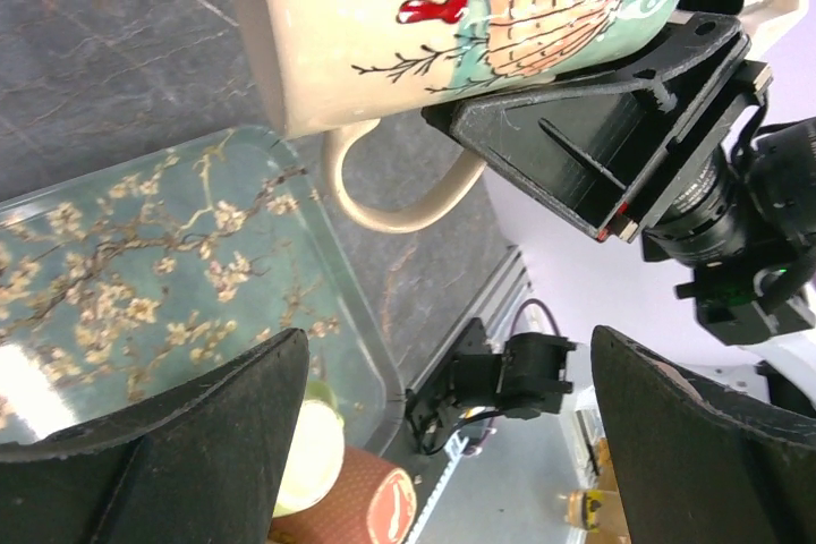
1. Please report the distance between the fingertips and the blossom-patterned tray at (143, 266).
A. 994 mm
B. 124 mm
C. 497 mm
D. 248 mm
D.
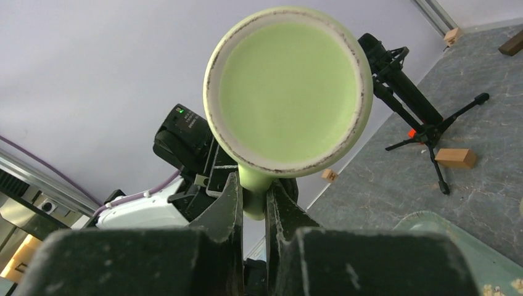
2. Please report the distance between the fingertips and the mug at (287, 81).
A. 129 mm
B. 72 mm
B.
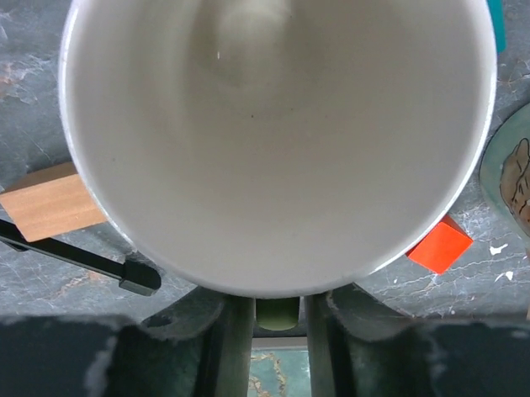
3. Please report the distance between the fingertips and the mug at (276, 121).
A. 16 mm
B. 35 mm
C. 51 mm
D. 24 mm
C.
